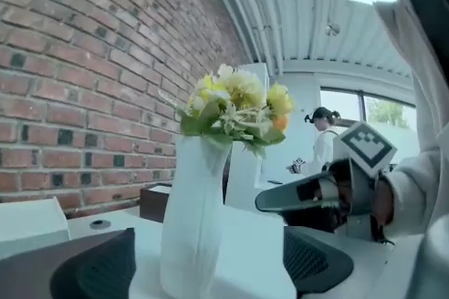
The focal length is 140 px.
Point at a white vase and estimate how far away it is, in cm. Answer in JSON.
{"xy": [192, 225], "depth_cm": 15.0}
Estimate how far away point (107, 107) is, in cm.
36.5
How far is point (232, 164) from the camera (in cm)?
130.2
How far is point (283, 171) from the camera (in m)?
2.030
